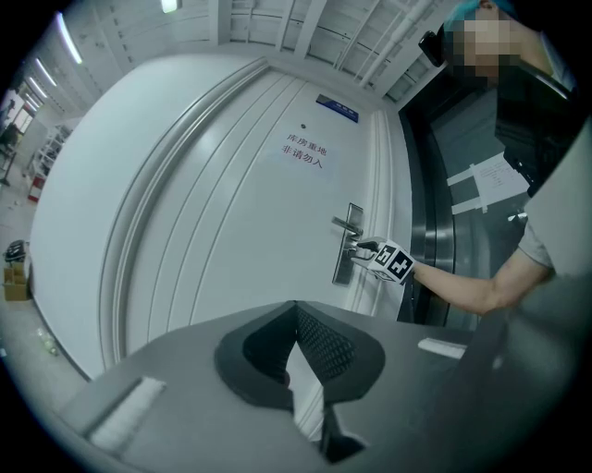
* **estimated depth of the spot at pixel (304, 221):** 20.0 inches
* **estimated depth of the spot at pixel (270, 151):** 20.6 inches
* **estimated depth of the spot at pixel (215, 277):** 16.3 inches
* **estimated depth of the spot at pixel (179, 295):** 14.8 inches
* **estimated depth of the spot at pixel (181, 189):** 16.6 inches
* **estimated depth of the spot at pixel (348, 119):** 26.7 inches
